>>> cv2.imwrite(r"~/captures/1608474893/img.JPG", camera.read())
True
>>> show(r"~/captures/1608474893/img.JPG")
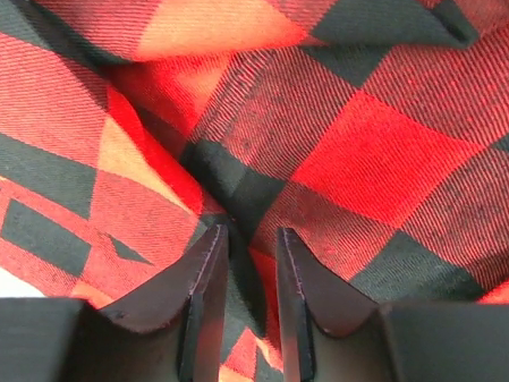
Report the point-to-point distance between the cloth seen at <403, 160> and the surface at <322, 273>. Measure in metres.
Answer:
0.049
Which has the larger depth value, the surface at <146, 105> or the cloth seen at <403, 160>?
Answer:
surface at <146, 105>
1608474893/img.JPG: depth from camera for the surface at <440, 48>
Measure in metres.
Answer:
0.111
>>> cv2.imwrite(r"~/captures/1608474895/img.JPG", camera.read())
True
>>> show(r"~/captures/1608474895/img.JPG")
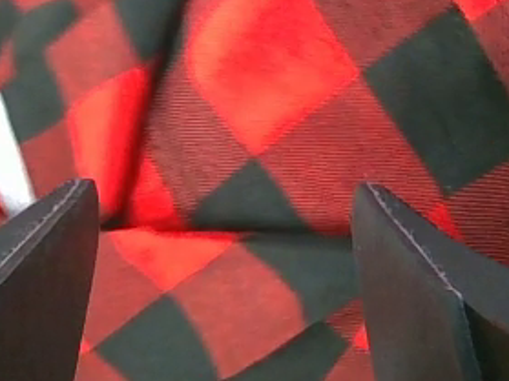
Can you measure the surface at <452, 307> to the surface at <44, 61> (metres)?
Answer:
0.182
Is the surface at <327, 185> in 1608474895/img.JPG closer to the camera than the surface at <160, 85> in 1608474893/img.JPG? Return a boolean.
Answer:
False
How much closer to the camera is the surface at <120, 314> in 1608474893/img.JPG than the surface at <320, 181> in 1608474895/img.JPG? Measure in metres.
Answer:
0.117
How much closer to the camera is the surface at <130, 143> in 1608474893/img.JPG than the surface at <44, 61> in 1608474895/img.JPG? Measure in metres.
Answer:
0.100
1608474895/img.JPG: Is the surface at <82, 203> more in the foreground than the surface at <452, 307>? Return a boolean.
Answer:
False
